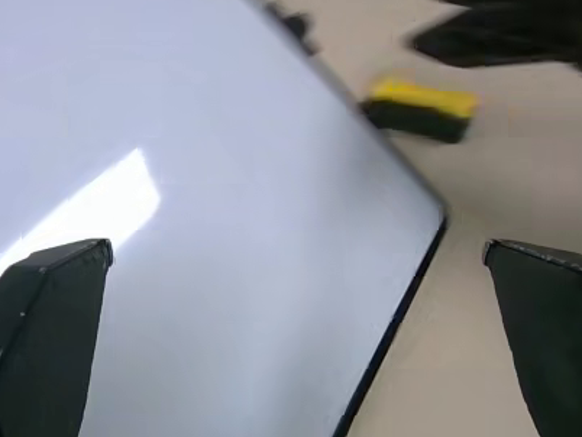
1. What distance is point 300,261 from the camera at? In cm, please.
22.5cm
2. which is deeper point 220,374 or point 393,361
point 393,361
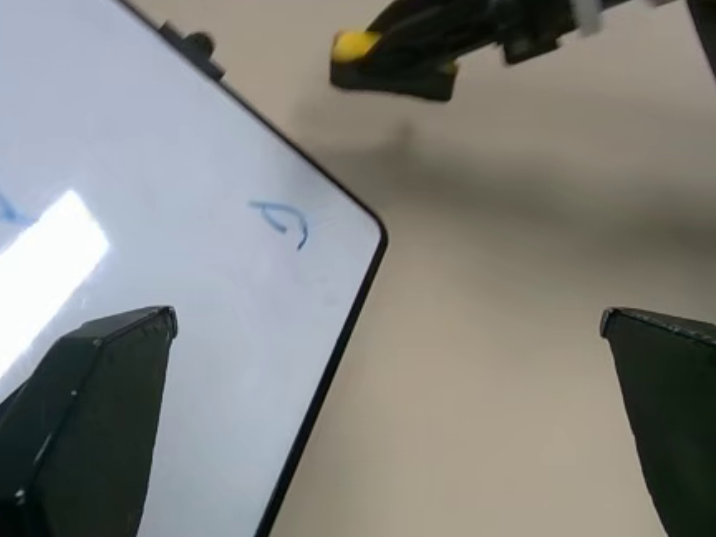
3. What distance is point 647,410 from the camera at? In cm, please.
9.3cm
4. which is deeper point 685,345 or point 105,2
point 105,2
